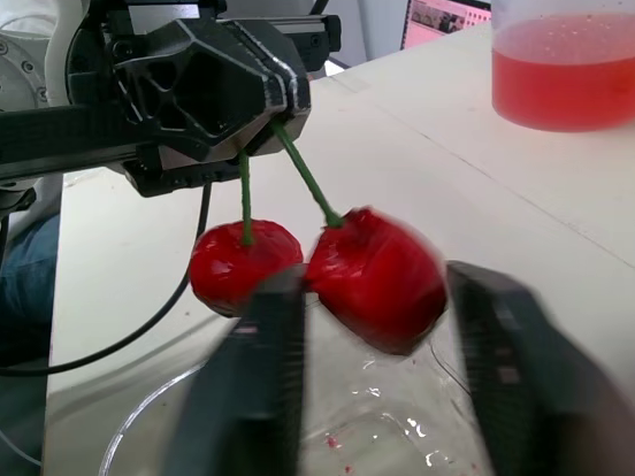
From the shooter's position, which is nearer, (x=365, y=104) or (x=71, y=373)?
(x=71, y=373)

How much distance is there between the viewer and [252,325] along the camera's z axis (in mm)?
75

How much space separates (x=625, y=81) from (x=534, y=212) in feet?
0.563

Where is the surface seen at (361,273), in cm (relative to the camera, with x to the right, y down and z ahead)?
(0.8, 0.6, 8.3)

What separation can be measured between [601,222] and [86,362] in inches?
15.22

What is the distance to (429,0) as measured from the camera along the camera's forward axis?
934 millimetres

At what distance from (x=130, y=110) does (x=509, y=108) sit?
1.436 ft

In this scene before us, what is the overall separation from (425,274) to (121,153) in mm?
89

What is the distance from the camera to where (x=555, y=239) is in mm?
319

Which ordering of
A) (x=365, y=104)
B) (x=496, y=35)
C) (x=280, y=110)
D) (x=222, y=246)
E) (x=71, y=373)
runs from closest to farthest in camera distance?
(x=280, y=110) < (x=222, y=246) < (x=71, y=373) < (x=496, y=35) < (x=365, y=104)

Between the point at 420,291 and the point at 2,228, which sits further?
the point at 2,228

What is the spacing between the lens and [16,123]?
4.47 inches

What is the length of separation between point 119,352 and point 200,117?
0.292 meters

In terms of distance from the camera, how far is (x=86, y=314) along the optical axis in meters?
0.374

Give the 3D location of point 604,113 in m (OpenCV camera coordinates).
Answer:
(0.272, -0.118, 0.414)

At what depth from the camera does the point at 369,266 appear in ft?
0.271

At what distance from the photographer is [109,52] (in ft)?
0.383

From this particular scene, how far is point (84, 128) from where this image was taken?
4.68 inches

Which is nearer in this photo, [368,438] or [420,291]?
[420,291]

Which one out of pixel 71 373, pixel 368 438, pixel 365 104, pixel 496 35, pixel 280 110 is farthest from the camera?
pixel 365 104

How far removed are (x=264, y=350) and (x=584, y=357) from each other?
4.7cm

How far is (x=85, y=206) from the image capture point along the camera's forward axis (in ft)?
1.706

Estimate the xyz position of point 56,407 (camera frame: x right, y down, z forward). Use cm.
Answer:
(-17.3, 11.3, 30.8)
